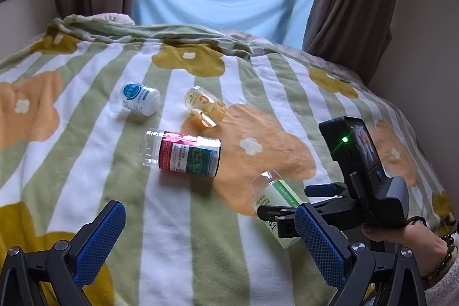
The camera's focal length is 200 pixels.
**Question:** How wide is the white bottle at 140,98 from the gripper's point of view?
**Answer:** 0.059 m

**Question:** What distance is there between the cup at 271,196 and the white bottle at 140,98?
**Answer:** 0.301 m

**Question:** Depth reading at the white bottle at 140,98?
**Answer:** 0.379 m

